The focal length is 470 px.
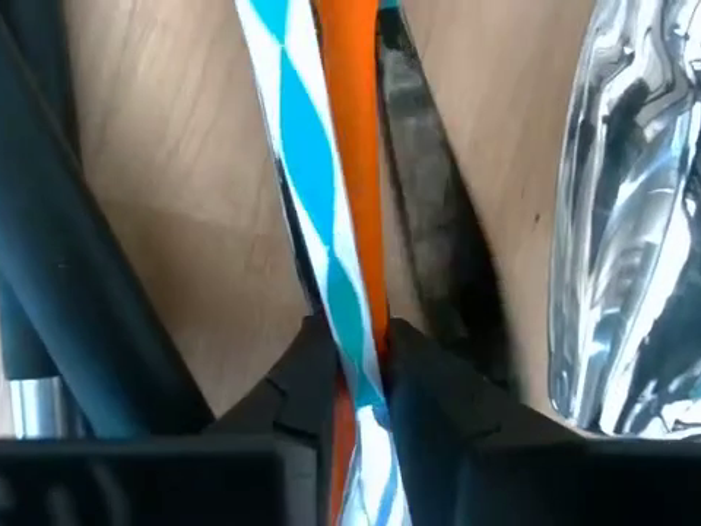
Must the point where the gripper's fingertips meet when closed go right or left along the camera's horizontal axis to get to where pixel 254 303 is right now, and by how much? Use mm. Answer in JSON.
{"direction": "left", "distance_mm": 23}

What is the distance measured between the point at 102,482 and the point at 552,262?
91 mm

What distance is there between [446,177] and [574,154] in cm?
2.5

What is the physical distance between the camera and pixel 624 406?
98 millimetres

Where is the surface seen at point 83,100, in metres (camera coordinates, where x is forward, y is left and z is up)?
(0.090, 0.053, 0.032)

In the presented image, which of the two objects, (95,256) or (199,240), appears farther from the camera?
(199,240)

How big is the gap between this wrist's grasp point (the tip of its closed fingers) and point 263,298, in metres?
0.026

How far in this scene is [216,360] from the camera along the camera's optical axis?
98 mm

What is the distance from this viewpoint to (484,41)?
0.100m

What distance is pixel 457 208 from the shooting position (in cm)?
9.9

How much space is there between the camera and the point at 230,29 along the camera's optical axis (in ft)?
0.312

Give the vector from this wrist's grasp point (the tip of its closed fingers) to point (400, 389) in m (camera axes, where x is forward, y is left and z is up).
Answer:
(-0.022, -0.006, -0.005)

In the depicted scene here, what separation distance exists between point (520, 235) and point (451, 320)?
2.3 cm

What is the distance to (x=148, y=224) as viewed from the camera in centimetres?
9.6

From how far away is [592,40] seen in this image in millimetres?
94

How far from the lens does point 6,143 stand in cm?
7.1

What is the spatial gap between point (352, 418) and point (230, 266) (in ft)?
0.130

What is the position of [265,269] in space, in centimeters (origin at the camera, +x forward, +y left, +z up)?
(9.9, 1.8, -0.1)

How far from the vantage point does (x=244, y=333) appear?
0.099 meters

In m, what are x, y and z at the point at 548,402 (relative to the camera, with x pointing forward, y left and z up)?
(0.105, -0.042, -0.030)

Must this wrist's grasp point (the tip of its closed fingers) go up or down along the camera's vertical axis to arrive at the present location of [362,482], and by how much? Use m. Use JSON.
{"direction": "down", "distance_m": 0.024}

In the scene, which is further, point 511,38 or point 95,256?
point 511,38

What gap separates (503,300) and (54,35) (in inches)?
4.06
